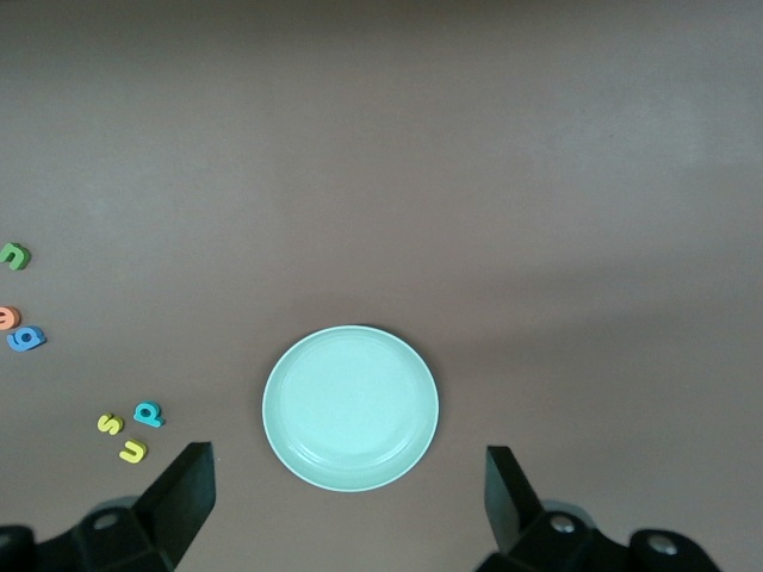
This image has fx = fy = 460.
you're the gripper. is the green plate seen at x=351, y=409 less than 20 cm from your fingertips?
Nope.
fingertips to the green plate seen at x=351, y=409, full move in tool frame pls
Left 2.5 cm, then down 12.5 cm, then forward 36.4 cm.
